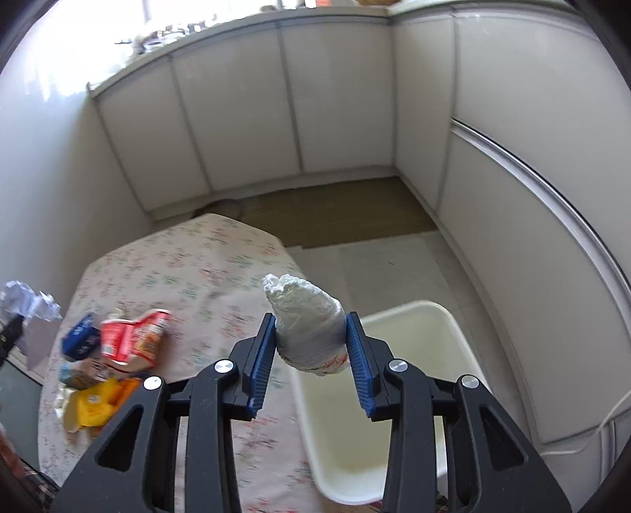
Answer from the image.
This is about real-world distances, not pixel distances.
Q: Next, the distance between pixel 99,273 and pixel 307,407. Answer in a sentence.
A: The vector from pixel 99,273 to pixel 307,407 has a length of 56.9 centimeters.
Q: Could you estimate how far pixel 354,161 is from the camera? Answer in a sentence.
A: The estimated depth of pixel 354,161 from the camera is 93.5 centimeters.
Q: does pixel 424,347 sit closer to the lens than pixel 213,211 does
Reply YES or NO.
A: YES
